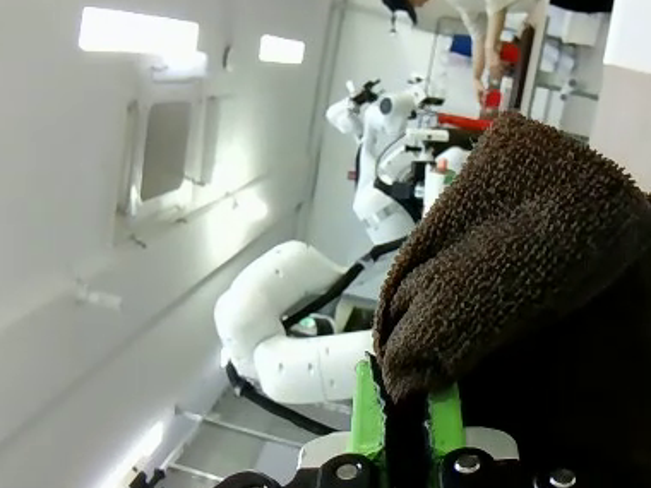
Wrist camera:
What depth does the camera see the spot at (182, 442) at? roughly 4.15 metres
Estimate the camera's range to the spot at (155, 2). roughly 2.78 metres
The spot at (203, 252) or the spot at (639, 148), which one's closer? the spot at (639, 148)
What is the true 3D distance from the spot at (639, 148) to the spot at (203, 252)? roughly 3.51 metres
delta depth the spot at (242, 91) vs the spot at (100, 372)? roughly 1.08 metres
Checking: how far is the spot at (242, 91) from the spot at (100, 372)? roughly 2.07 metres
What's the z-distance of the spot at (220, 259) from the camera? roughly 4.36 metres
